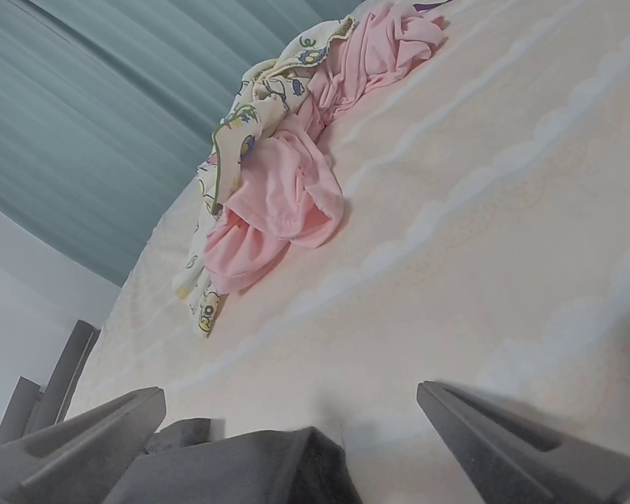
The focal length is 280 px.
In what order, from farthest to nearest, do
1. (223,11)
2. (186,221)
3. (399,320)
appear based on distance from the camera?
(223,11), (186,221), (399,320)

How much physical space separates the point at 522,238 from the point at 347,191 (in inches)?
4.99

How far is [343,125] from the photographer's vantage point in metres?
0.28

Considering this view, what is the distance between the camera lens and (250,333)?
0.625ft

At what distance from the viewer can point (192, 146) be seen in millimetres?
1467

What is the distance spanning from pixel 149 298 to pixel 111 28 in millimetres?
1514

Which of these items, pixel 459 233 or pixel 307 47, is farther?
pixel 307 47

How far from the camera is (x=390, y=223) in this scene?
155mm

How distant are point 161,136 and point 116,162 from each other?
15.11 inches

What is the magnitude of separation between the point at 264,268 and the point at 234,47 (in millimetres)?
1443

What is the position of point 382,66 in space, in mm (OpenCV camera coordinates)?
(74, -190, 253)

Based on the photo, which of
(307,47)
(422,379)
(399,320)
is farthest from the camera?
(307,47)

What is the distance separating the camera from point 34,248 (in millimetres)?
1649

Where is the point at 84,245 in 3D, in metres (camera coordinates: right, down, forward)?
(-1.904, -0.054, 1.848)

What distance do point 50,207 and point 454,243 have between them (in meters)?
2.57

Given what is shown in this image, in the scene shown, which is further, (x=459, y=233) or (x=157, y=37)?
(x=157, y=37)

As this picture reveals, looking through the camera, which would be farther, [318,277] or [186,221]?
[186,221]

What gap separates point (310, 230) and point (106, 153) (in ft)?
6.15

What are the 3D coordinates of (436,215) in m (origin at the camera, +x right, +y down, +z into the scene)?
(0.061, -0.018, 0.135)

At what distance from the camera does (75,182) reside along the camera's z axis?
4.887 ft

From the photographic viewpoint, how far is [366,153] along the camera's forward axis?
0.21 metres

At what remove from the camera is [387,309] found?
0.13m

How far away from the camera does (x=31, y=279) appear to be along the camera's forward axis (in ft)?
5.08
